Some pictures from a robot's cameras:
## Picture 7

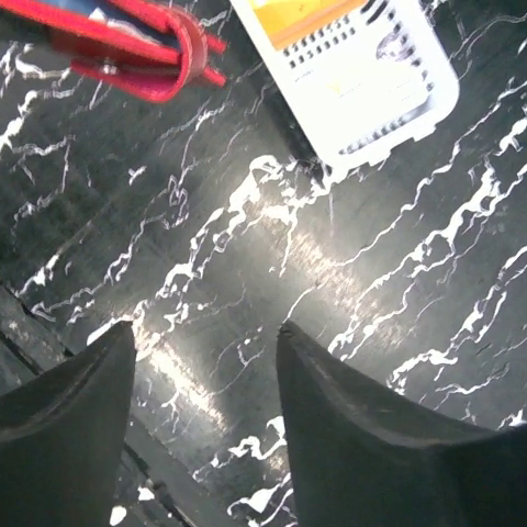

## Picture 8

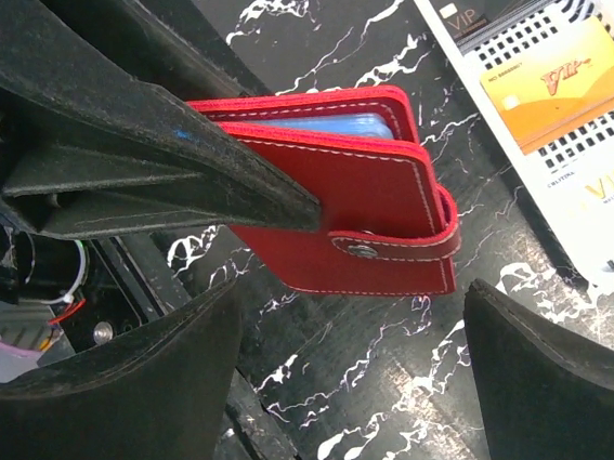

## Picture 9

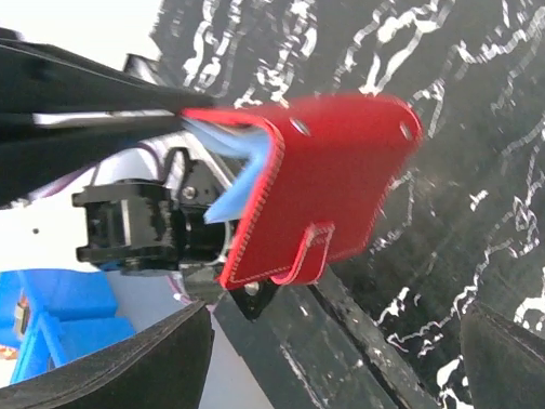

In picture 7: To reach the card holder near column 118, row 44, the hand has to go left.
